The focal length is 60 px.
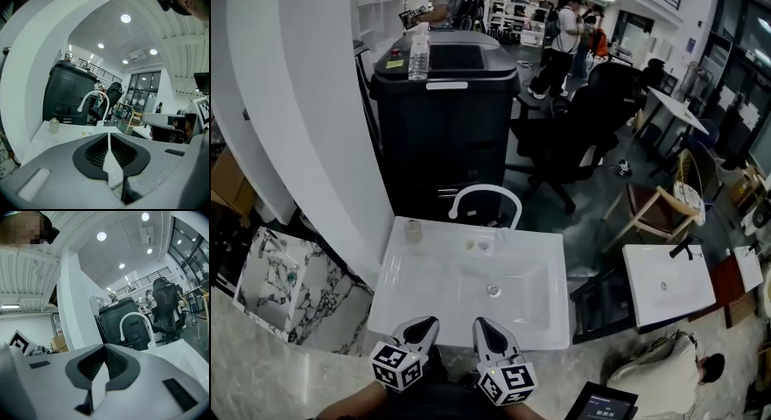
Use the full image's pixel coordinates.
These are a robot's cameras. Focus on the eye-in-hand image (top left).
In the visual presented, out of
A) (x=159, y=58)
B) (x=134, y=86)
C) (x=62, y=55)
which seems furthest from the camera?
(x=134, y=86)

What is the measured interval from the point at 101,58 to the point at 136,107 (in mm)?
5810

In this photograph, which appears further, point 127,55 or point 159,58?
point 127,55

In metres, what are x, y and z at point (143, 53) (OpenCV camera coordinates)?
(2.925, -3.953, 3.329)

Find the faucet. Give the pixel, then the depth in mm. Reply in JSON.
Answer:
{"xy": [107, 102], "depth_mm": 487}

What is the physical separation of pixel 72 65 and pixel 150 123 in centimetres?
69.1

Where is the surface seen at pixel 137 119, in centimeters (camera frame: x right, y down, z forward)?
(79.7, 37.5, 134.1)

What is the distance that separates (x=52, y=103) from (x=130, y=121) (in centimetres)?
123.8

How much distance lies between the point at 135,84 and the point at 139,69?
1.521m

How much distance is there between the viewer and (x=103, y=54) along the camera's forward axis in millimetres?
4735

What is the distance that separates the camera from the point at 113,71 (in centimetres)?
610.1

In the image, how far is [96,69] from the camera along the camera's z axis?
17.463 ft

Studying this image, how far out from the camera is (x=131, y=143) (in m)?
0.067

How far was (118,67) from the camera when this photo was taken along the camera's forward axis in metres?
6.160

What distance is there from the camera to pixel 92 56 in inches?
189.97

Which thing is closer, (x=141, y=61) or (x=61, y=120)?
(x=61, y=120)

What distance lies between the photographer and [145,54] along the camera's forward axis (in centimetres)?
345.0

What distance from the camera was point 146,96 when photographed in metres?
4.574
